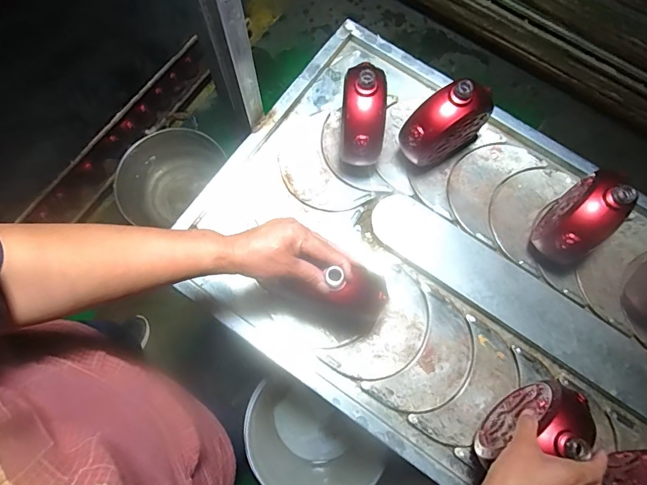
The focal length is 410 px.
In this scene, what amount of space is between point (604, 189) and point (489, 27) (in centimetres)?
112.7

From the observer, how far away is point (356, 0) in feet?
5.167

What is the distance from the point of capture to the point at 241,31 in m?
0.501

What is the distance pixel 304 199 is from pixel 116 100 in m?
0.793

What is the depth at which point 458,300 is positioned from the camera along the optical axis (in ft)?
2.033

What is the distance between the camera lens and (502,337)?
1.978 ft

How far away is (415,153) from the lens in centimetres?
60.6

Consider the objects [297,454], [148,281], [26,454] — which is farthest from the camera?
[297,454]

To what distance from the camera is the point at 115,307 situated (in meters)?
1.234

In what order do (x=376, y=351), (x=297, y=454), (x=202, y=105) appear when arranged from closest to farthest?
(x=376, y=351) < (x=297, y=454) < (x=202, y=105)

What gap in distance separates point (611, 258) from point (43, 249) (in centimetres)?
73.6

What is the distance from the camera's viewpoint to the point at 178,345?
1238 millimetres

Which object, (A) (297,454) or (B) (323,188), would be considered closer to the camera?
(B) (323,188)

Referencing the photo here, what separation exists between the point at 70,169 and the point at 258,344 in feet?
2.821

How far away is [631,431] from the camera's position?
1.863ft

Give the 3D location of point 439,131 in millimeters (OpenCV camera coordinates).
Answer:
(160, -152, 566)

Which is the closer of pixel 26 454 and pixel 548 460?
pixel 26 454

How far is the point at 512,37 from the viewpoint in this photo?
1396mm

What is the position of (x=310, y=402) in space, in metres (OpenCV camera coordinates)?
(-0.038, 0.457, 1.173)

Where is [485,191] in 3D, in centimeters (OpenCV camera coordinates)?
(26.0, -8.2, 66.4)

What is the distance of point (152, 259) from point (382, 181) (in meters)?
0.387

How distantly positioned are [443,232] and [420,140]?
0.149 metres

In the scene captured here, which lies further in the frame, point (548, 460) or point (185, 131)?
point (185, 131)
